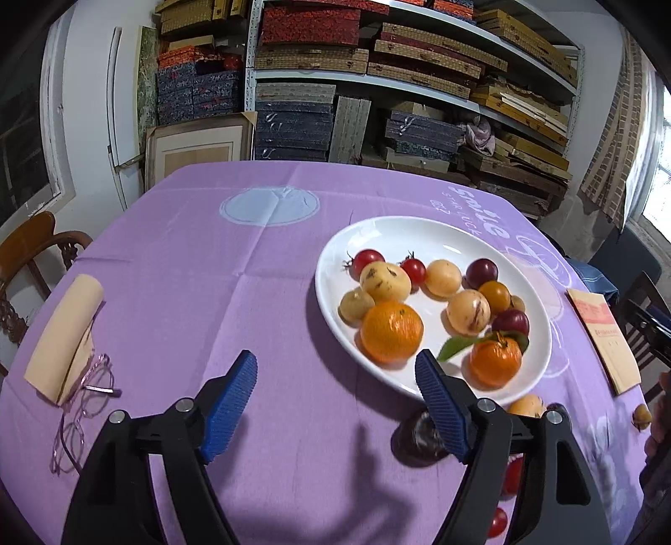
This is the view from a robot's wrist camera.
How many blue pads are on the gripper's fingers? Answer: Two blue pads
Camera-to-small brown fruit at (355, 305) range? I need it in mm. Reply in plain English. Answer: 207 mm.
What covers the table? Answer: A purple tablecloth with white printed designs covers the table.
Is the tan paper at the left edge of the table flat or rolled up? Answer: Rolled up
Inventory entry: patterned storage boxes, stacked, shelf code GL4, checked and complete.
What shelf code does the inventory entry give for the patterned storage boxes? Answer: The shelf code given is GL4.
